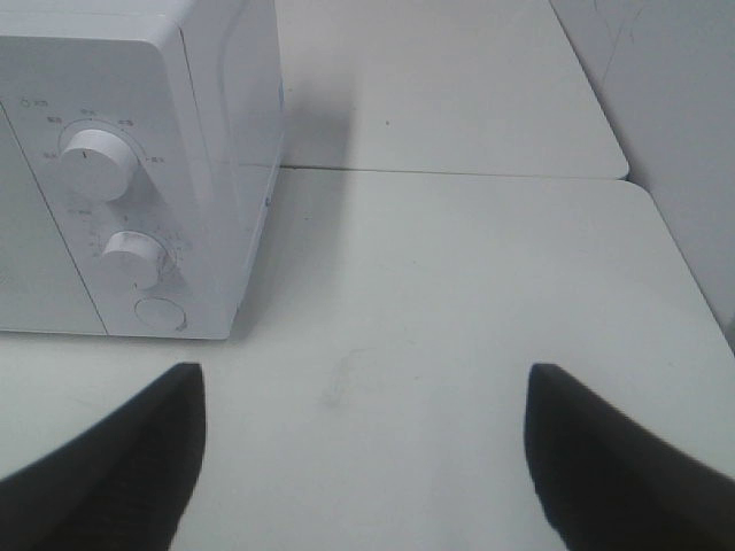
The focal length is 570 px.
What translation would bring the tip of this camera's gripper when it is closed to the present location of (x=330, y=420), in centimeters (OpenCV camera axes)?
(-2.7, 8.7, 28.6)

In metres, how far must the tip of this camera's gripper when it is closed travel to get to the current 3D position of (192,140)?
0.252

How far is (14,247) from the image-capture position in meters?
0.379

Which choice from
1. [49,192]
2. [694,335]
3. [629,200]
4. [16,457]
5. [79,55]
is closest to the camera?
[79,55]

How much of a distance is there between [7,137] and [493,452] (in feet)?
1.162

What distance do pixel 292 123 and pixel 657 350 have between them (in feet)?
1.495

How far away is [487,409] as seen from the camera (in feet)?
1.364

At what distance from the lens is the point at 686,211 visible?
0.543 meters

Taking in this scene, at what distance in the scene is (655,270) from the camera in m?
0.524

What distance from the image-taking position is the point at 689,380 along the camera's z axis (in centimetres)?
43.9

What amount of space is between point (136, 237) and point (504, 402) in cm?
27.9

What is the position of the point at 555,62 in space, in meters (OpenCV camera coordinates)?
(0.263, -0.268, 0.811)

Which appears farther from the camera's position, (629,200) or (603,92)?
(603,92)

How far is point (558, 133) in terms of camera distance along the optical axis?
0.680m

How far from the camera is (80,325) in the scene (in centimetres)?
43.2

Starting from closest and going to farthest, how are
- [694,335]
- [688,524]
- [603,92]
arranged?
[688,524] < [694,335] < [603,92]

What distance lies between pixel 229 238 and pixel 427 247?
7.83 inches

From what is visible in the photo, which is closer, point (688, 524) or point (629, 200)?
point (688, 524)

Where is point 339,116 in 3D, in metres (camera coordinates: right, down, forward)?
(-0.035, -0.167, 0.699)

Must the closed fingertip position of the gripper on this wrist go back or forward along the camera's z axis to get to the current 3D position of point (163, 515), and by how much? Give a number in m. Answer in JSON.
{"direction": "back", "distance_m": 0.023}

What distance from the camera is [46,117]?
12.13 inches

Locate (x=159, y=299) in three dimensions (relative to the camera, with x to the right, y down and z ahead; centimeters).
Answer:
(-14.7, 3.2, 40.6)

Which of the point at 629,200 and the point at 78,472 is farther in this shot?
the point at 629,200

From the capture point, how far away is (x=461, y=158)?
2.100ft

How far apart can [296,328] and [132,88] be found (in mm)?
233

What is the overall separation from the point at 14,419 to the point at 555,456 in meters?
0.416

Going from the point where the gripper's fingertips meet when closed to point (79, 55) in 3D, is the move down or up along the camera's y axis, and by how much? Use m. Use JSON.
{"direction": "up", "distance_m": 0.128}
